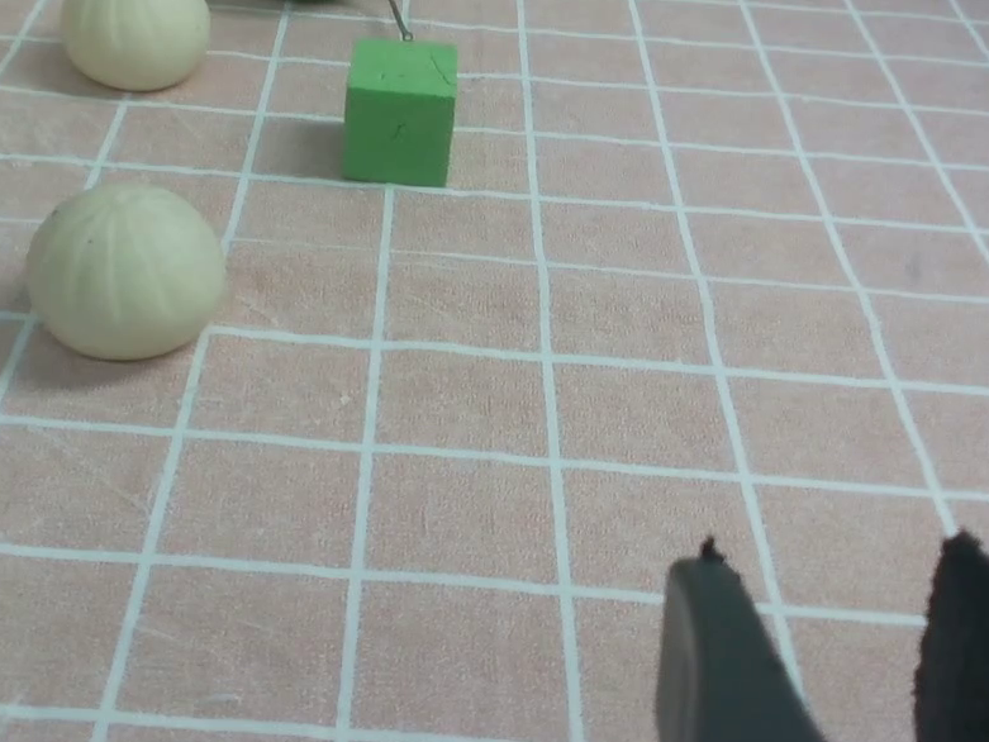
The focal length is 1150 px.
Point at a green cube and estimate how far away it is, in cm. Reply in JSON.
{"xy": [403, 70], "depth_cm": 38.5}
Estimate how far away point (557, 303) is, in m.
0.353
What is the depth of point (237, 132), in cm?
41.6
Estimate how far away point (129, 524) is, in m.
0.281
